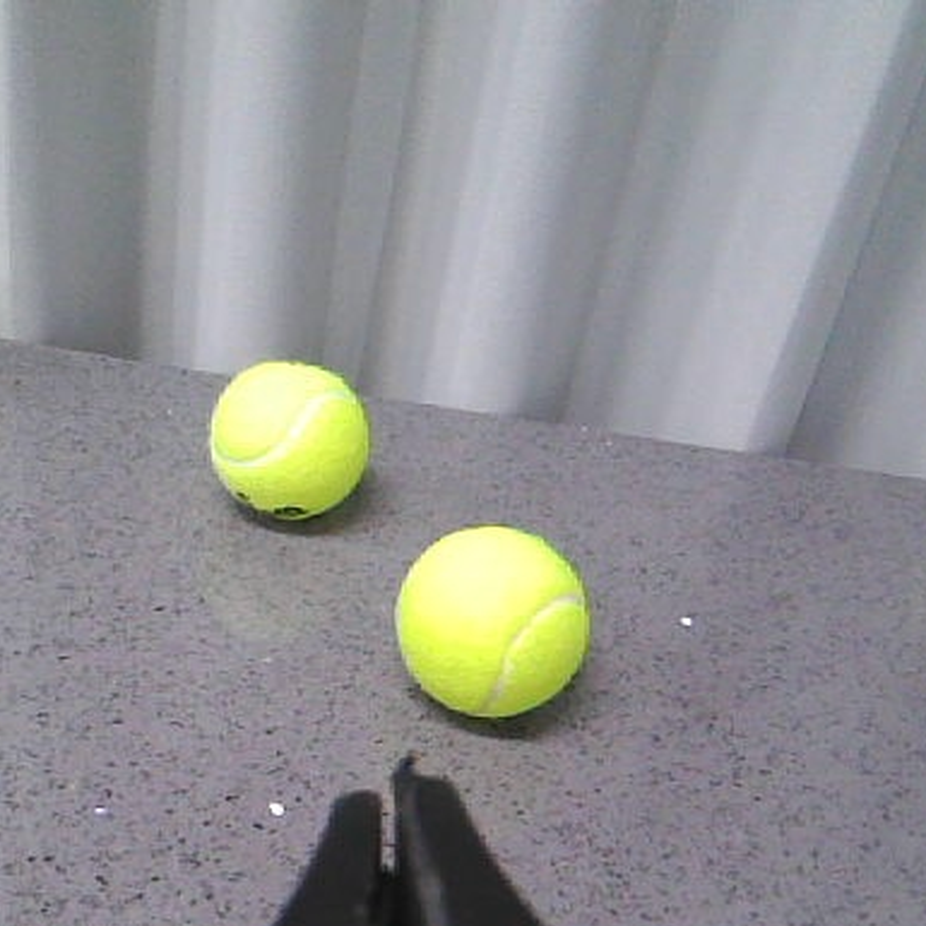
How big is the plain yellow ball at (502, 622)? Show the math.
True size ≈ 6.5 cm
Endpoints: (395, 622), (588, 622)
Apparent size = 588 - 395 = 193 px
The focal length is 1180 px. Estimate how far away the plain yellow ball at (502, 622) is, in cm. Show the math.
Depth = focal length * true size / apparent size = 1180 * 6.5 / 193 = 39.7 cm
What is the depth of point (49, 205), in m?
0.589
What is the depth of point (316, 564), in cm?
48.8
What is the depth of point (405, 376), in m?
0.638
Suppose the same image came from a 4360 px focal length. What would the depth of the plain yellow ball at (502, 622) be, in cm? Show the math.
Depth = focal length * true size / apparent size = 4360 * 6.5 / 193 = 146.8 cm
